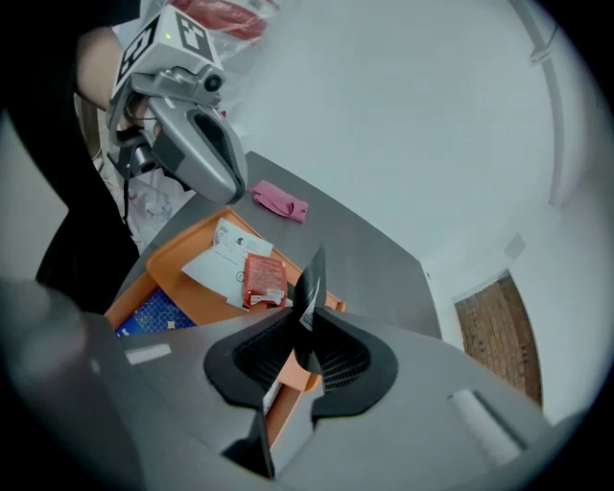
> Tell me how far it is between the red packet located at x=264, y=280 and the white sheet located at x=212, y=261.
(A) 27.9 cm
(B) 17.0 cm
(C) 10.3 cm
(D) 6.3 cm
D
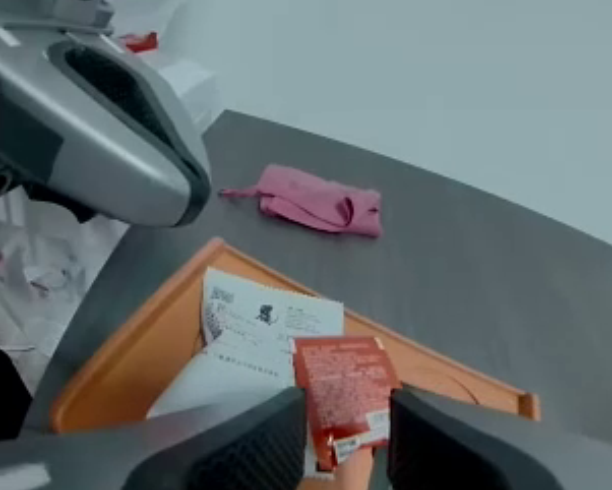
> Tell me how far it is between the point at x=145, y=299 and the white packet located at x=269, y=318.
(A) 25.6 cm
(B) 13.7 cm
B
